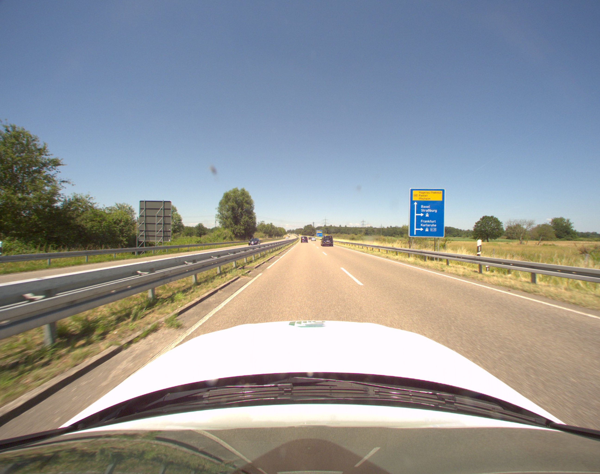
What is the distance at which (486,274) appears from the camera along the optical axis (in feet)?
26.8

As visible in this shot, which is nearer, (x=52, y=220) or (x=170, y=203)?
(x=52, y=220)

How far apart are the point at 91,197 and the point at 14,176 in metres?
3.92

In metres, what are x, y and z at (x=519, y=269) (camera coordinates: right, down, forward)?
(6.70, 1.04, 7.00)

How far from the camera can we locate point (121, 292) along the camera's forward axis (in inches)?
151

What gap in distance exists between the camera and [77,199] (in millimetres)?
17820

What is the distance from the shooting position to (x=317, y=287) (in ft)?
21.9

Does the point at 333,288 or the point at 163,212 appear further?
the point at 163,212

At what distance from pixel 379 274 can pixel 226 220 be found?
5585cm

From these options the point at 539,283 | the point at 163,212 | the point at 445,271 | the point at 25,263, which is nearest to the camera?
the point at 539,283

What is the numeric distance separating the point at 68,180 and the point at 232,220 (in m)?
41.7

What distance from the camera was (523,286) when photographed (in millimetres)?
6253

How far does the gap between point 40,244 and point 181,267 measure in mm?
17291

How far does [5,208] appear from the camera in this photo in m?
13.9

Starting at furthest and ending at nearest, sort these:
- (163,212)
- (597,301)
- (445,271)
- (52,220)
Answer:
(163,212) → (52,220) → (445,271) → (597,301)

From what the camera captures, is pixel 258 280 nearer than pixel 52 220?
Yes

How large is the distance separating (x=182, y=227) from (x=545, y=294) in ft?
213

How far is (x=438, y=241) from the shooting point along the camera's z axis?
127 ft

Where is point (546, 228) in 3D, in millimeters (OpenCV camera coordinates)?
(85400, -2455, 79145)

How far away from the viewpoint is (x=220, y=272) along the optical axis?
8.97m

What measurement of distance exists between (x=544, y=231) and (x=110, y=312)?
11398 centimetres

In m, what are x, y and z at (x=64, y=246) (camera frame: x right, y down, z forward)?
(-17.34, 0.80, 16.24)

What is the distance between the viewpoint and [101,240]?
18.3 metres
